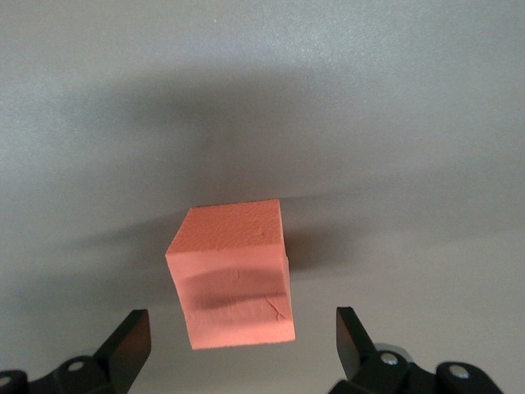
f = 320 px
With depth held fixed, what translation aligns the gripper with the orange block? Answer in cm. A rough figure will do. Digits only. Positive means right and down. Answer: -1, -3
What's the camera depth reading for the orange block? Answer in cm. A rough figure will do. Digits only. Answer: 16
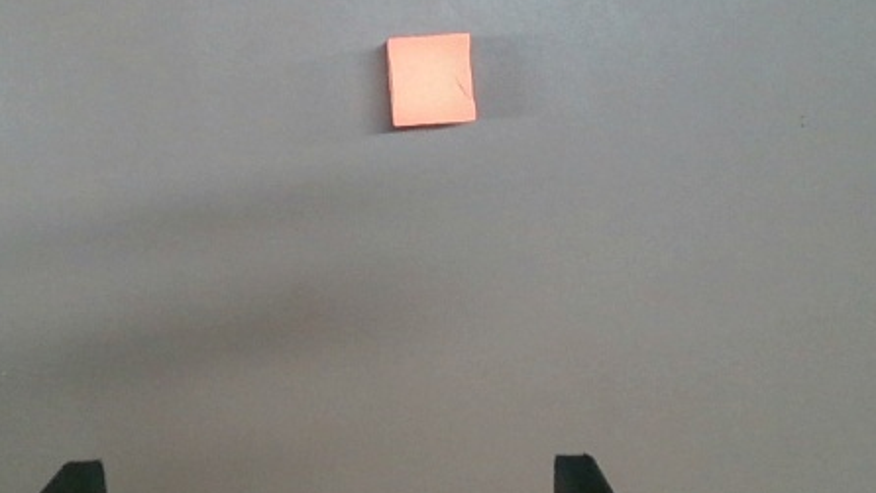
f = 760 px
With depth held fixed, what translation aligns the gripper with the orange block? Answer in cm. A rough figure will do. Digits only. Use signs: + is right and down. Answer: 5, -10
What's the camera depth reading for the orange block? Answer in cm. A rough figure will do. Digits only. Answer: 54
